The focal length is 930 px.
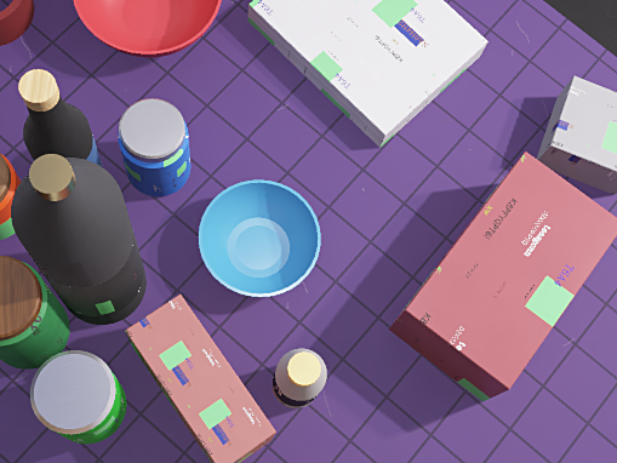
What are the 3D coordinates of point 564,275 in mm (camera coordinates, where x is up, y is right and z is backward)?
(-43, 248, -902)

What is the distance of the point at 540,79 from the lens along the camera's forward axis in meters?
1.070

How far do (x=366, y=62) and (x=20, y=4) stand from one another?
1.224 ft

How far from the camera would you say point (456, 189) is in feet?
3.345

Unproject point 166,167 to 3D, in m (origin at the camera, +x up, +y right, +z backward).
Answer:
(0.062, -0.138, -0.908)

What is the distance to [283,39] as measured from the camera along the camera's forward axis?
3.347 feet

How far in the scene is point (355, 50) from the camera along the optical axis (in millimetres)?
1019

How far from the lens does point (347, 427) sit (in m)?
0.931

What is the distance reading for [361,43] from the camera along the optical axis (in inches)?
40.23

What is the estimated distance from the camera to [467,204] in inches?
39.98

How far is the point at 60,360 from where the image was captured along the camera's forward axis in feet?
2.677

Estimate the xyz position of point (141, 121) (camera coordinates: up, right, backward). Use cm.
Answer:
(10.5, -16.0, -89.4)

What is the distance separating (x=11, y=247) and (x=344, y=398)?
37.5 cm

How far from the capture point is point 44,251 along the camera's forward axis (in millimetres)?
711
